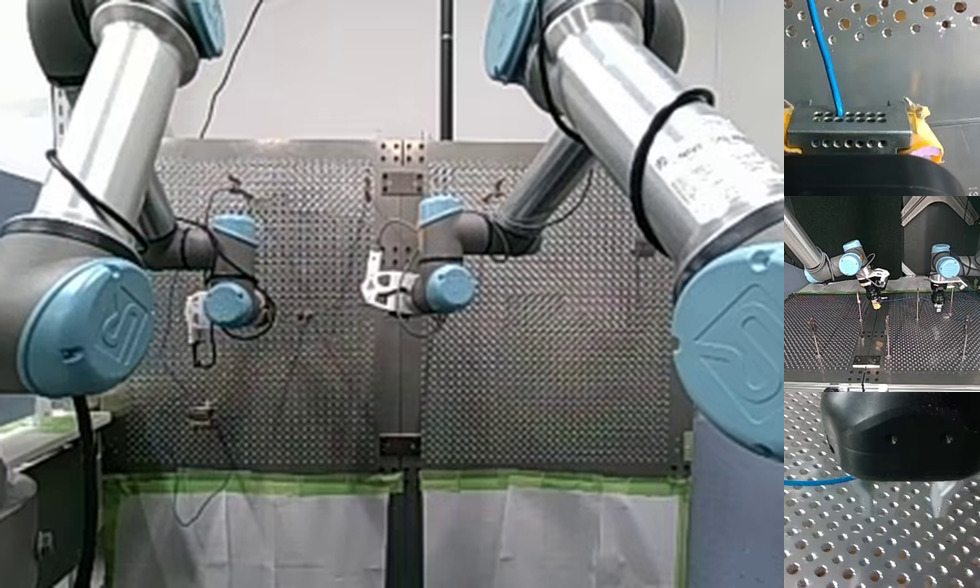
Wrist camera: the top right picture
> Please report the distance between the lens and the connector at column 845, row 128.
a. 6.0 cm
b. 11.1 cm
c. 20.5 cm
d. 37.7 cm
b. 11.1 cm
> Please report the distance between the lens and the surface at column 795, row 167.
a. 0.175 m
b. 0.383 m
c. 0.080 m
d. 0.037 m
c. 0.080 m
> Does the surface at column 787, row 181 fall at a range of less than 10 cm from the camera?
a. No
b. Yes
b. Yes
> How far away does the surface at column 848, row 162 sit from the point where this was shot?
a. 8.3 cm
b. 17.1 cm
a. 8.3 cm
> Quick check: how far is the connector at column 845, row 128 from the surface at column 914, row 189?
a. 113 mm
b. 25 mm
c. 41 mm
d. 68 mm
c. 41 mm
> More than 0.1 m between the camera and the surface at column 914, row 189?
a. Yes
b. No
b. No
